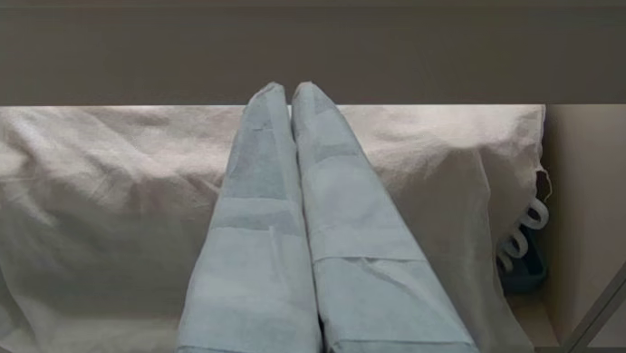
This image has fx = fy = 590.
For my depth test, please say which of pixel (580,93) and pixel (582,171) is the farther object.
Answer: Pixel (582,171)
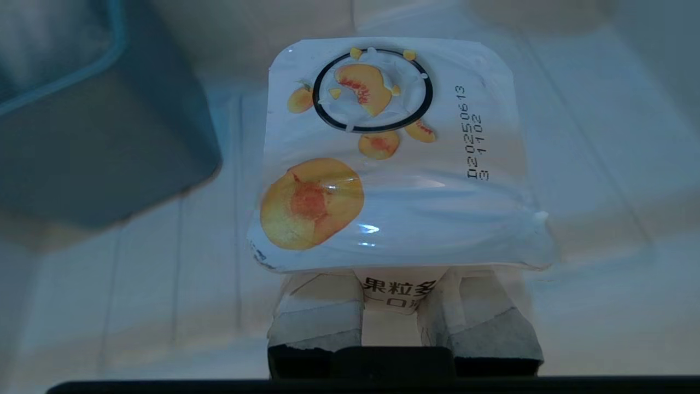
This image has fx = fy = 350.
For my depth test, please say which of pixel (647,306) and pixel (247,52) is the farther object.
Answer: Pixel (247,52)
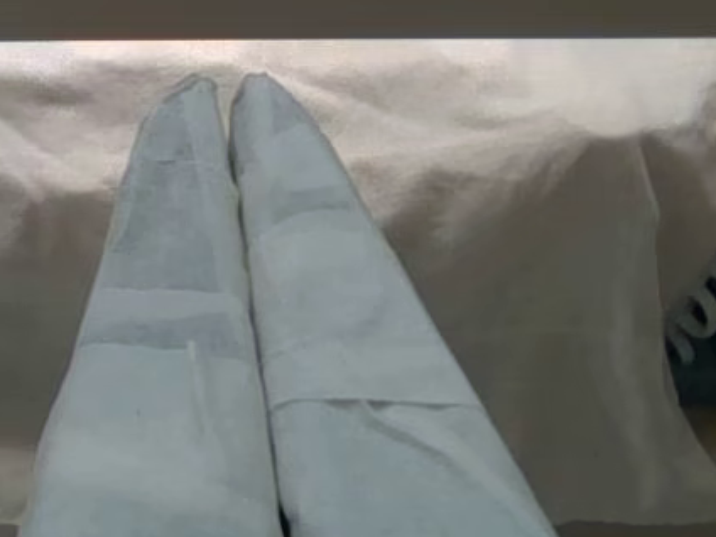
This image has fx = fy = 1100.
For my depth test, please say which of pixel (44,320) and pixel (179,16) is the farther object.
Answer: Pixel (44,320)
